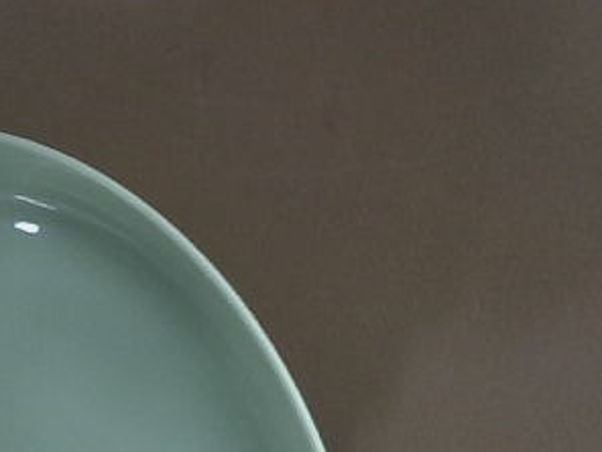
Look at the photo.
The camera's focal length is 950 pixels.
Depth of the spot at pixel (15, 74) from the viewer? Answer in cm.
23 cm.
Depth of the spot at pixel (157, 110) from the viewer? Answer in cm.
23 cm.
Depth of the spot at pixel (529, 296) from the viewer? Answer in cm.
21 cm.
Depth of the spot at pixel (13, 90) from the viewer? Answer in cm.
23 cm.
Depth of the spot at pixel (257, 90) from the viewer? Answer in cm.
22 cm.
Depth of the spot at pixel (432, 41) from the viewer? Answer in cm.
22 cm.
